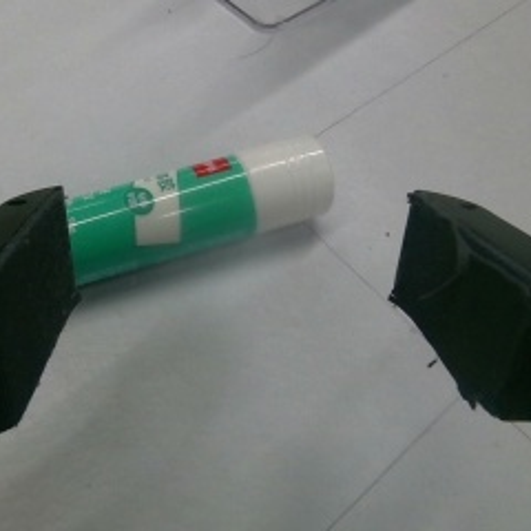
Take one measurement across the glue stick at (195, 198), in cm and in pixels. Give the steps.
Actual span ≈ 2.3 cm
Opposite edges: (187, 167), (209, 246)
Span in the image = √((209 - 187)² + (246 - 167)²) = 82 px
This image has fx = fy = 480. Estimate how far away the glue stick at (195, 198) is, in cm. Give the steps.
Depth = focal length × actual span / span in the image = 480 × 2.3 / 82 = 13.5 cm
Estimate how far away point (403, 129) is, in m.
0.18
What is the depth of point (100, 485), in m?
0.12
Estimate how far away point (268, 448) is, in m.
0.12
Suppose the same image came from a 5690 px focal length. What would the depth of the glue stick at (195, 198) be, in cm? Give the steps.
Depth = focal length × actual span / span in the image = 5690 × 2.3 / 82 = 159.6 cm
